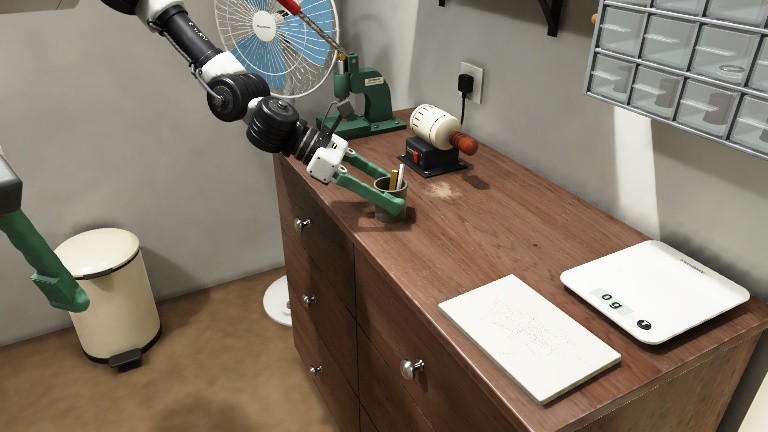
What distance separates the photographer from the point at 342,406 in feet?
4.40

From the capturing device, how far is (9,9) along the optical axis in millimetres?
753

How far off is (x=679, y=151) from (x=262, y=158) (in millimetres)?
1416

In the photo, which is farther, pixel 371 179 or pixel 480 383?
pixel 371 179

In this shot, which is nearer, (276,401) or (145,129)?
(276,401)

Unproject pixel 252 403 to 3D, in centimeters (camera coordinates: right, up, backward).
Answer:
(-38.9, -55.4, -159.1)

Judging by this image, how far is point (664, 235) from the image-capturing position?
2.978ft

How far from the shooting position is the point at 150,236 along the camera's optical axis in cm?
186.8

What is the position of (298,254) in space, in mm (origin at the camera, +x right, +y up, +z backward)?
(-218, -98, -1371)

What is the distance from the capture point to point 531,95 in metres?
1.11

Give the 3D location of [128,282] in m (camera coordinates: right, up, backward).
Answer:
(-0.779, -0.203, -1.641)

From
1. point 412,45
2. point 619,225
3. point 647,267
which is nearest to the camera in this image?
point 647,267

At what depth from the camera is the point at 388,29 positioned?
62.11 inches

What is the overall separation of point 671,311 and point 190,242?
1635 mm

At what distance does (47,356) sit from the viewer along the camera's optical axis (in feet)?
5.76

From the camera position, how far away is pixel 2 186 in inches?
10.22

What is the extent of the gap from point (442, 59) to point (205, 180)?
959mm

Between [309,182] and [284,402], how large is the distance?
0.80 metres

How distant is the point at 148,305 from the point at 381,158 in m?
1.02

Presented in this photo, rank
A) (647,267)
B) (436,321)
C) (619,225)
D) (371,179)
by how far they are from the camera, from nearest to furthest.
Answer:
1. (436,321)
2. (647,267)
3. (619,225)
4. (371,179)

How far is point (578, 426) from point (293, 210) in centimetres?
86.4

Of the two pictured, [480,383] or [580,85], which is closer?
[480,383]

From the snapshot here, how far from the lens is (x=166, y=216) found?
186.2 centimetres
